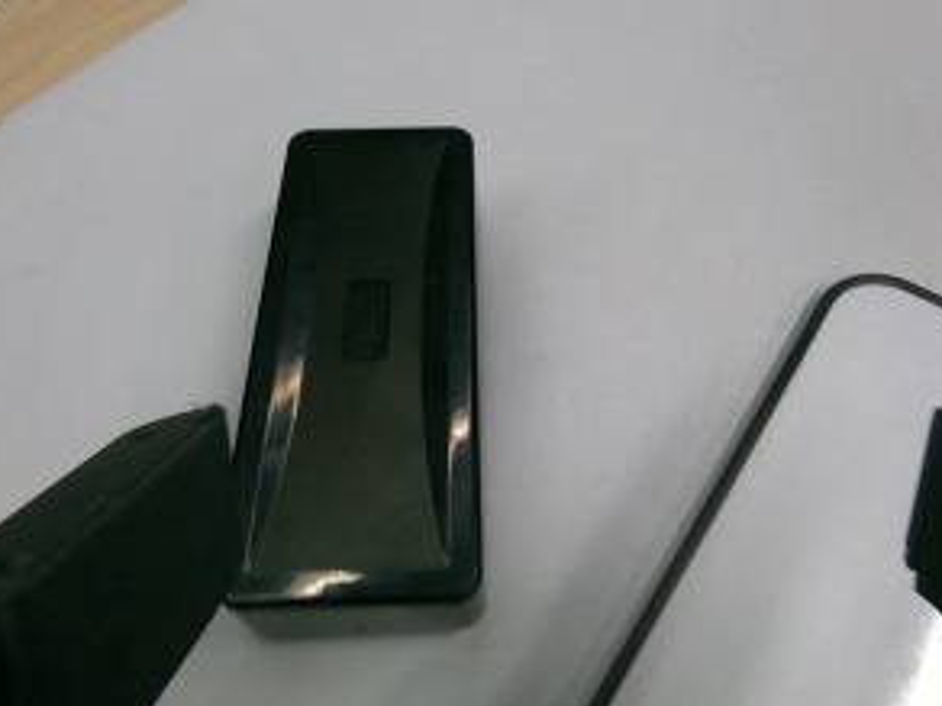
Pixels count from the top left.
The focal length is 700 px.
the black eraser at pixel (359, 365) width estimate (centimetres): 4.8
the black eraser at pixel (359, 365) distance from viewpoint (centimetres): 14.9
